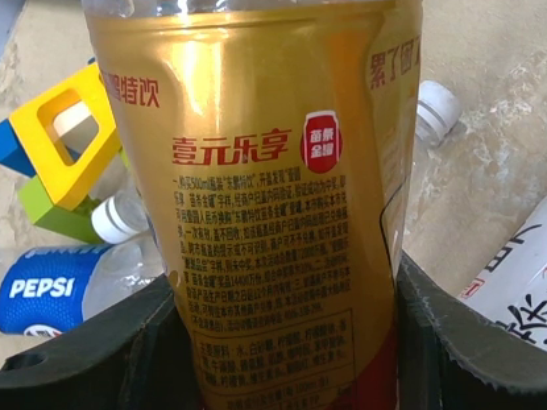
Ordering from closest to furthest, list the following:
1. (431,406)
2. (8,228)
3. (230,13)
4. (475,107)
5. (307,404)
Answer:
(431,406), (230,13), (307,404), (475,107), (8,228)

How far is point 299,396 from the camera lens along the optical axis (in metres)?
0.10

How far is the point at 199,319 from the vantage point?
0.09 meters

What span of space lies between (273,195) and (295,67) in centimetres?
2.0

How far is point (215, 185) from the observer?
79 millimetres

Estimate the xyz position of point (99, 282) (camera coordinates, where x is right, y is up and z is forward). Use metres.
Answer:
(-0.110, -0.049, 0.343)

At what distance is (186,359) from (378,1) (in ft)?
0.20

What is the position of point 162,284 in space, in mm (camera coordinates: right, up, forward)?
(-23, -16, 112)

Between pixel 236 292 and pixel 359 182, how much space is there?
2.7 cm

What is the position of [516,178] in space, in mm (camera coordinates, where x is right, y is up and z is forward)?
(134, 14, 272)

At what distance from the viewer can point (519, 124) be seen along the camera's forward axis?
276mm

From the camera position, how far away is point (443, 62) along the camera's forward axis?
30.5cm

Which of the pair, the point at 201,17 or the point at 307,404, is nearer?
the point at 201,17

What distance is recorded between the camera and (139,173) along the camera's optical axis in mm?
89

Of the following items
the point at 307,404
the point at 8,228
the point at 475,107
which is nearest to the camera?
the point at 307,404

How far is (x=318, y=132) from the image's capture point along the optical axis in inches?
3.03

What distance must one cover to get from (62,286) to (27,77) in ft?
0.83

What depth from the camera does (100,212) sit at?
13.93 inches

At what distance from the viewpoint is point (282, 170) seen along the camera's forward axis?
78 millimetres

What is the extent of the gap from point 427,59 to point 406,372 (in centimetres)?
28.1

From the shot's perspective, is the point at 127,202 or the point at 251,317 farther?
the point at 127,202

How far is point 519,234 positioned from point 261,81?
0.17 m

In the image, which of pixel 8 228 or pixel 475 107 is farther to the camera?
pixel 8 228
